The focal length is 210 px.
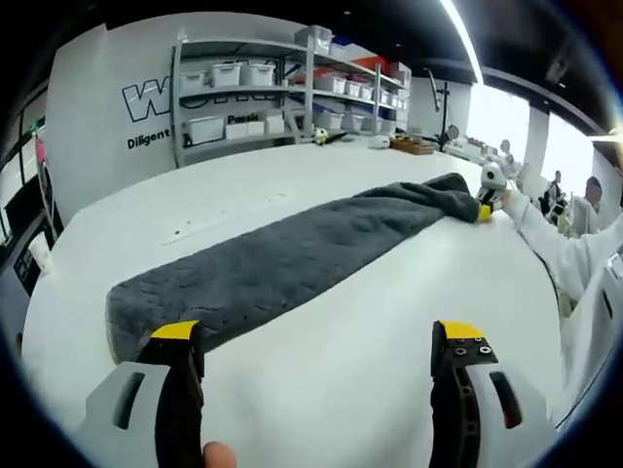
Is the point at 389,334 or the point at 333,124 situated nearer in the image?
the point at 389,334

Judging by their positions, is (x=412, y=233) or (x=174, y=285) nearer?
(x=174, y=285)

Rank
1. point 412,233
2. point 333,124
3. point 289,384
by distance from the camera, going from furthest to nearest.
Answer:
1. point 333,124
2. point 412,233
3. point 289,384

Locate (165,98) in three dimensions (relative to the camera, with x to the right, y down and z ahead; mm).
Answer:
(-1640, -1479, 1447)

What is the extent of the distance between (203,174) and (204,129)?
5.155 ft

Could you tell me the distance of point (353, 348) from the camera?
0.512 feet

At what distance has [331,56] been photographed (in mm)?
1975

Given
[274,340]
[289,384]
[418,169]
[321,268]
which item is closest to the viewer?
[289,384]

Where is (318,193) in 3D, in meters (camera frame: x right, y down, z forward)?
(0.008, -0.087, 0.445)

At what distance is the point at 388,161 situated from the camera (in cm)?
79.5

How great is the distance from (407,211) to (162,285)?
378mm

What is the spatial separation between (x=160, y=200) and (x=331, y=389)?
55.6 centimetres

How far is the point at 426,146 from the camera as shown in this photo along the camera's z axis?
117.3cm

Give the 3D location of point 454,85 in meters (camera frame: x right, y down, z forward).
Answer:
(3.878, -4.136, 3.622)

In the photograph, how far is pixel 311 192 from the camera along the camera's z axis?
448 millimetres

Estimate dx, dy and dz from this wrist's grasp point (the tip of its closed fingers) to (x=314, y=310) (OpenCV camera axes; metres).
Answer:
(0.002, 0.024, 0.067)

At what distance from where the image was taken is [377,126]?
320.4cm

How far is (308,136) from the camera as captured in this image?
2.312 meters

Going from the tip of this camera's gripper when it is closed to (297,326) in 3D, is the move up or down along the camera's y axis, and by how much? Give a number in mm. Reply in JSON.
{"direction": "down", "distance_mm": 34}

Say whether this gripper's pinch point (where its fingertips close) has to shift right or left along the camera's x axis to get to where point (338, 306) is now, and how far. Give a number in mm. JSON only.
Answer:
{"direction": "right", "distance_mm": 26}

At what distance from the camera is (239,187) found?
47.3 centimetres

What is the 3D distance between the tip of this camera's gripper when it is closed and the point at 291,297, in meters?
0.074

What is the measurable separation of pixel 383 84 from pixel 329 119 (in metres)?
2.166

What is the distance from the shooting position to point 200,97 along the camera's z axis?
1.686 meters

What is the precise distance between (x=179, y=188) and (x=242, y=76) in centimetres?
190.1

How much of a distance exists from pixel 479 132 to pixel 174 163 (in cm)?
650.3
